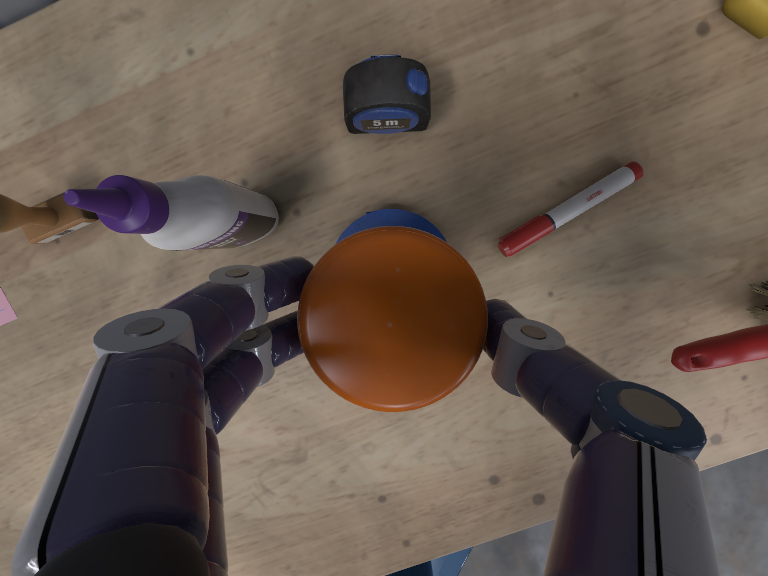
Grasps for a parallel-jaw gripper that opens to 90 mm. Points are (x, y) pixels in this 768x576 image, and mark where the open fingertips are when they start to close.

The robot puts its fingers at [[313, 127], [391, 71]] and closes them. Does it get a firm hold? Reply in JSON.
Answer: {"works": false, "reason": "finger_hits_object"}

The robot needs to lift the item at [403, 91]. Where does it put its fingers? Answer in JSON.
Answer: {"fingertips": [[332, 95], [442, 106]]}

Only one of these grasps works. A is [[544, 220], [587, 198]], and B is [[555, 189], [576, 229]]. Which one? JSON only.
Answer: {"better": "B", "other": "too_narrow"}

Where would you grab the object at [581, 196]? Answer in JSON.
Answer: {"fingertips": [[553, 193], [573, 228]]}

